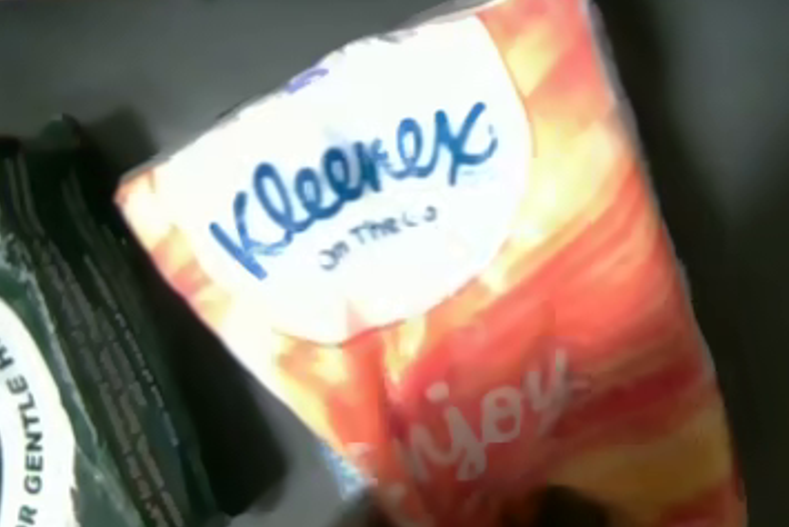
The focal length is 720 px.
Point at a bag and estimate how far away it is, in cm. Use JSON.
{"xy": [401, 230], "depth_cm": 7.9}
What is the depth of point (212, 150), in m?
0.082
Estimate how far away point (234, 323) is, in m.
0.082
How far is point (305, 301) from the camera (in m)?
0.080
